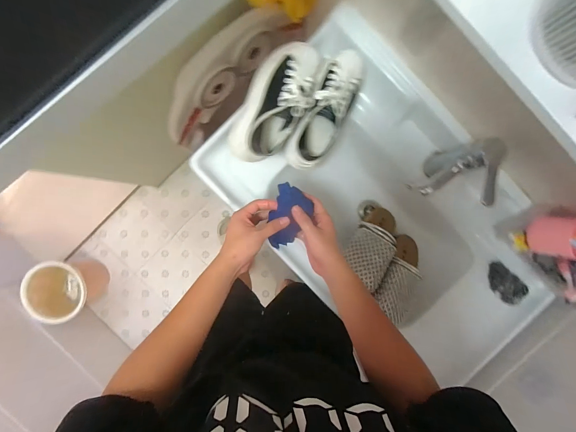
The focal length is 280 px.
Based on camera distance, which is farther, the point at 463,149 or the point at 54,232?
the point at 54,232

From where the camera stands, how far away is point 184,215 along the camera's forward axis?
145.6 cm

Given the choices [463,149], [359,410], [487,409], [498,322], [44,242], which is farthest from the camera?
[44,242]

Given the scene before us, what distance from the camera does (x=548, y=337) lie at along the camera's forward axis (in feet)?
2.048

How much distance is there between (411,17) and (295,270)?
53.8 centimetres

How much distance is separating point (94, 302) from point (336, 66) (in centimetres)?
162.8

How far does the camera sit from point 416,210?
2.367ft

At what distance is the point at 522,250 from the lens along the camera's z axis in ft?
1.889

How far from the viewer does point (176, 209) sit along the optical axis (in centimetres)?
144.8

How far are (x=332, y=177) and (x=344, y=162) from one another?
55 mm

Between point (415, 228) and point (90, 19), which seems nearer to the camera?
point (90, 19)

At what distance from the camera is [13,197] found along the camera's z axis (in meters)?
1.466

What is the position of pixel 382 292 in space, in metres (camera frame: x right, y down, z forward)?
(0.219, 0.179, 0.652)

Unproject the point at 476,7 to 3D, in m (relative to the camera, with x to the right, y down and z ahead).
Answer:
(0.248, -0.275, 0.368)

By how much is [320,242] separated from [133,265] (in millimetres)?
1299

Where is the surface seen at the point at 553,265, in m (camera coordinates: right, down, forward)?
(0.524, 0.097, 0.551)

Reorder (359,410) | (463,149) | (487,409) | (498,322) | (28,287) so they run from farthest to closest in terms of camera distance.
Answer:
(28,287) > (498,322) > (463,149) > (487,409) > (359,410)

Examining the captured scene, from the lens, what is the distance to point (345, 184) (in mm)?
805

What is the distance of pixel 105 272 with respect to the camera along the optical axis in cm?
145.3

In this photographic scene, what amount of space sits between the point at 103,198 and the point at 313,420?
203.0cm

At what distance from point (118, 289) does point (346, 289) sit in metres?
1.409

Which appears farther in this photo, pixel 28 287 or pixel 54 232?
pixel 54 232

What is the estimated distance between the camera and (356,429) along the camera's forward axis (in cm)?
29.5
